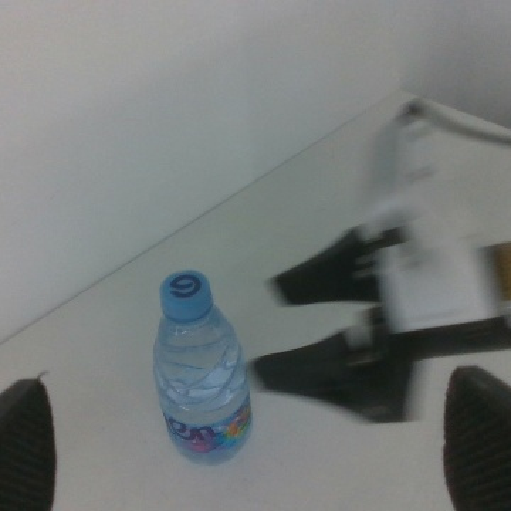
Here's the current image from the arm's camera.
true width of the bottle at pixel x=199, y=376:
6.1 cm
